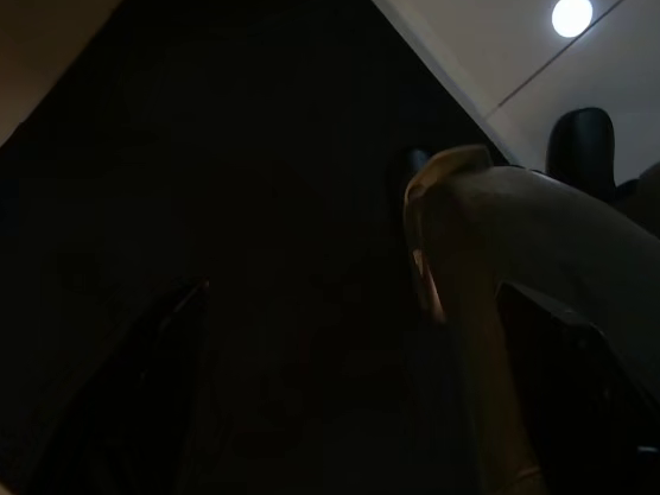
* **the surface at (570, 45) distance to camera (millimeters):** 561
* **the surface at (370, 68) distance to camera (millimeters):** 579
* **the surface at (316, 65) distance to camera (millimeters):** 578
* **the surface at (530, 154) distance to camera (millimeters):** 586
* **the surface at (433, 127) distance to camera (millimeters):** 592
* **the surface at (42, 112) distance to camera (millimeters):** 624
